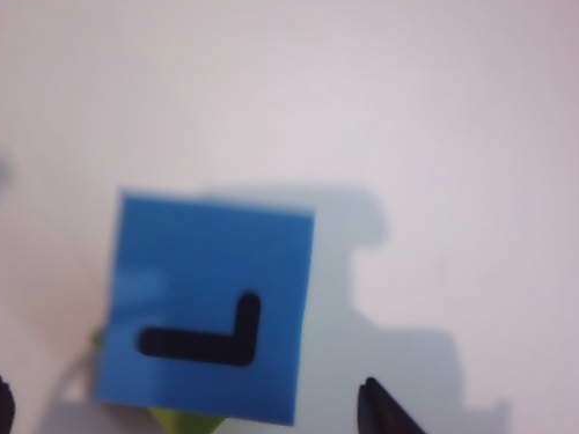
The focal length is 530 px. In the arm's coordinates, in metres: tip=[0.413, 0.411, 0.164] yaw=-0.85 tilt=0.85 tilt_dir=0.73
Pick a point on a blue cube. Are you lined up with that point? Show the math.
Blue cube: pixel (211, 276)
Where the gripper would land if it went straight down: (199, 389)
Gap right in the picture ≈ 0.002 m
Gap up in the picture ≈ 0.025 m
Picture right, in the arm's axes = (cos(yaw), sin(yaw)) = (cos(-0.85), sin(-0.85)) = (0.660, -0.751)
Picture up, in the arm's axes = (-sin(yaw), cos(yaw)) = (0.751, 0.660)
Move = gap right × picture right + gap up × picture up = 0.002 × (0.660, -0.751) + 0.025 × (0.751, 0.660) = (0.020, 0.015) m
New position = tip + move = (0.413, 0.411) + (0.020, 0.015) = (0.433, 0.426) m
Length of the move = √(0.020² + 0.015²) = 0.025 m
Lined up (within 0.02 m)? 0.025 ≥ 0.02, so no
